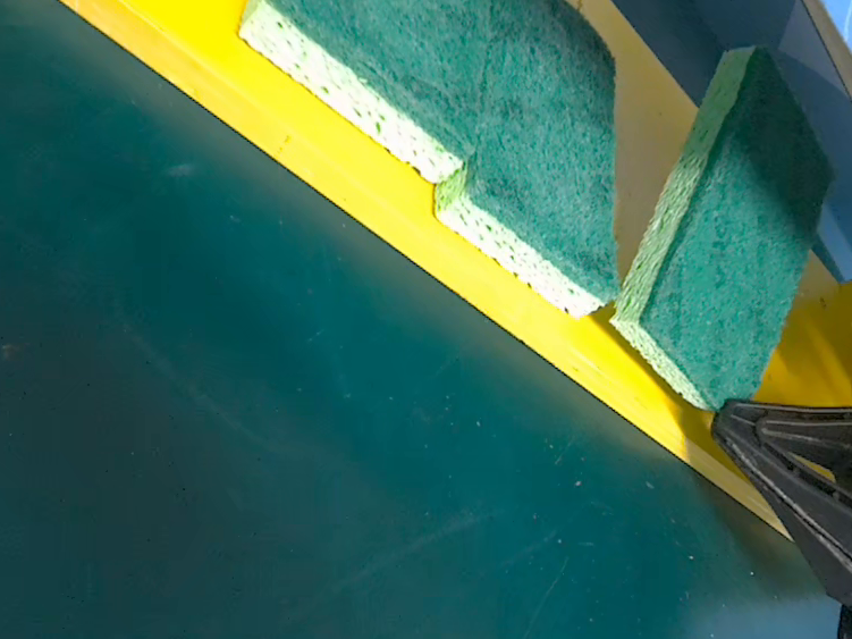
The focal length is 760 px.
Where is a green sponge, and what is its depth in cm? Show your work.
Pixel: (711, 284)
Opposite edges: (669, 385), (792, 97)
Size in the image = √((792 - 669)² + (385 - 97)²) = 313 px
Actual size ≈ 11.5 cm
Depth = focal length × actual size / size in the image = 760 × 11.5 / 313 = 27.9 cm
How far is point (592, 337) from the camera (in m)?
0.286
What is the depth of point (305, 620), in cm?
18.6
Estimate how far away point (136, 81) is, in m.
0.191
